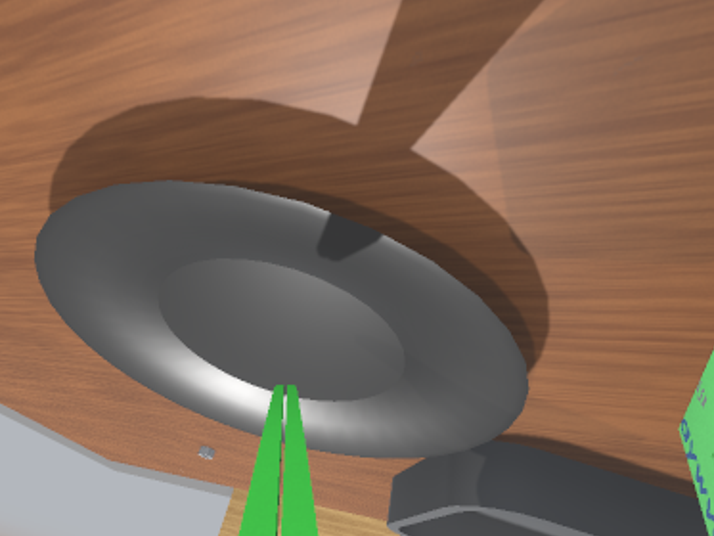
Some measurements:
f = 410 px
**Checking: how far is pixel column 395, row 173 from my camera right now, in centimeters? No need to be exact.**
10 cm

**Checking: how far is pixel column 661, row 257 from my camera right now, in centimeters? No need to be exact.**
11 cm

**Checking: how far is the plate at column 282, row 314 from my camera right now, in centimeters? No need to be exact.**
15 cm

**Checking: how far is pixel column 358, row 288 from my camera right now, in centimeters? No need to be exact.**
12 cm

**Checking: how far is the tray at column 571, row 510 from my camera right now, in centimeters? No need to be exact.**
19 cm

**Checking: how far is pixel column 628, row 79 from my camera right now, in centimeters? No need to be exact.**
8 cm

